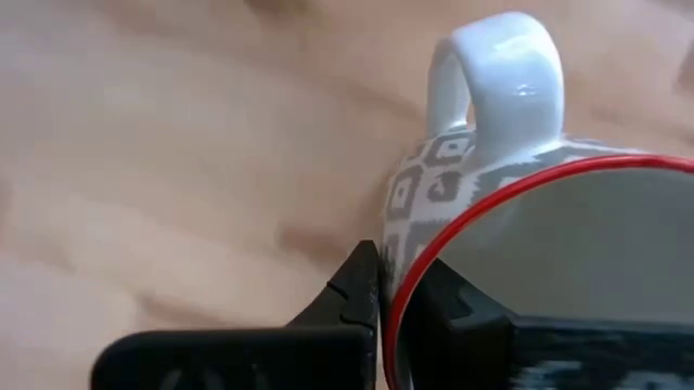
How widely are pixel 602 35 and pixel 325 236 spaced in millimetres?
169

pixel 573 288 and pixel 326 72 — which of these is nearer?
pixel 573 288

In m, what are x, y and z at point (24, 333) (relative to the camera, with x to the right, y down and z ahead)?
(-0.168, 0.070, 0.178)

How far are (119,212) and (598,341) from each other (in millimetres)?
194

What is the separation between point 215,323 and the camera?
0.602 feet

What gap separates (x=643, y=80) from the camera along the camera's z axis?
17.7 centimetres

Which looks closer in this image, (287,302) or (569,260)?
(569,260)

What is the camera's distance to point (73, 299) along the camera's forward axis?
176 millimetres

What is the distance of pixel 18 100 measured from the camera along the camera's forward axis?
0.159 m

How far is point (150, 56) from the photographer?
15.9cm

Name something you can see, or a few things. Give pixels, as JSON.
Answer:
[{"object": "patterned mug", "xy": [521, 206]}]

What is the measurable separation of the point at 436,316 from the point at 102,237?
0.579 feet

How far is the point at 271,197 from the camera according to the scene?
6.86 inches

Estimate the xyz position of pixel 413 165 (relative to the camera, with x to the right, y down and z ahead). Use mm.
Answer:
(18, -9, 105)

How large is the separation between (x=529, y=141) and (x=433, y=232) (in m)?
0.029

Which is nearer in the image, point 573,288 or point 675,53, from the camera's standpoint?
point 573,288

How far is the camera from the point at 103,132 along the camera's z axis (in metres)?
0.164

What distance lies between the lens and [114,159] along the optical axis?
0.545 ft
